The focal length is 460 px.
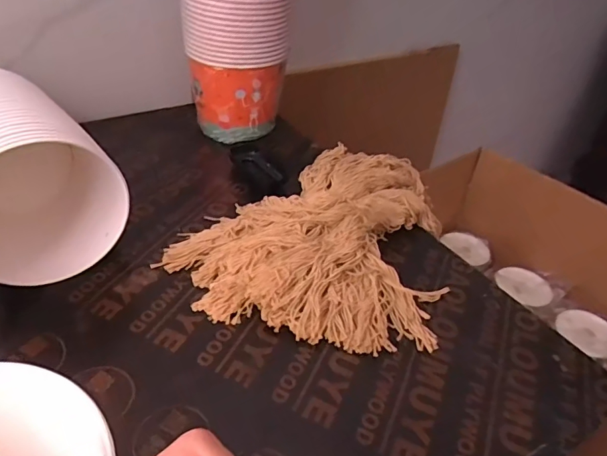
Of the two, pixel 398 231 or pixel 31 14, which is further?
pixel 31 14

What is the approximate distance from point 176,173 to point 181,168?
0.63 inches

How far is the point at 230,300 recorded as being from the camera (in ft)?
1.617

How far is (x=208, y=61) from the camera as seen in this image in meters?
0.697

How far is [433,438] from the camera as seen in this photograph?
1.315 feet

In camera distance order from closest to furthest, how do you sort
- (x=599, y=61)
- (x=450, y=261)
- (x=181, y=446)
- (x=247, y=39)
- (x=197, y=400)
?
1. (x=181, y=446)
2. (x=197, y=400)
3. (x=450, y=261)
4. (x=247, y=39)
5. (x=599, y=61)

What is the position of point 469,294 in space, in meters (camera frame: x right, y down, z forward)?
(0.195, 0.078, 0.540)

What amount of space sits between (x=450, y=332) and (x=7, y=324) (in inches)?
17.75

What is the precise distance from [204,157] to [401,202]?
1.078 ft

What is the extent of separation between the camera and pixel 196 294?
1.670 ft

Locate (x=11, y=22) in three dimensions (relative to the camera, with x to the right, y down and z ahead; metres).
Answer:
(-0.435, -0.306, 0.685)

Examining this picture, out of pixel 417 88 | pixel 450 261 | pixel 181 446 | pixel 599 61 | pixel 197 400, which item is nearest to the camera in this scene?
pixel 181 446

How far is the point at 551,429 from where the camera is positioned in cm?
41.5

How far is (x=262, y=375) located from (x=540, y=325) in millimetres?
307

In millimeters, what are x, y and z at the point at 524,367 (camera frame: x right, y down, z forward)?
(223, 141, 464)

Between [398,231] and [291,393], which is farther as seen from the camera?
[398,231]

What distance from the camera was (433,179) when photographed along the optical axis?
1.279 metres

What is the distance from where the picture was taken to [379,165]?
2.096ft

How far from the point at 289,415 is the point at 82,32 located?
67.4cm

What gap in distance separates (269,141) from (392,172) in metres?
0.261

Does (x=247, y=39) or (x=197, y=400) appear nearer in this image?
(x=197, y=400)

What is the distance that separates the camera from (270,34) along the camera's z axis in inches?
27.27

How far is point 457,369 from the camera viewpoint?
1.505 ft
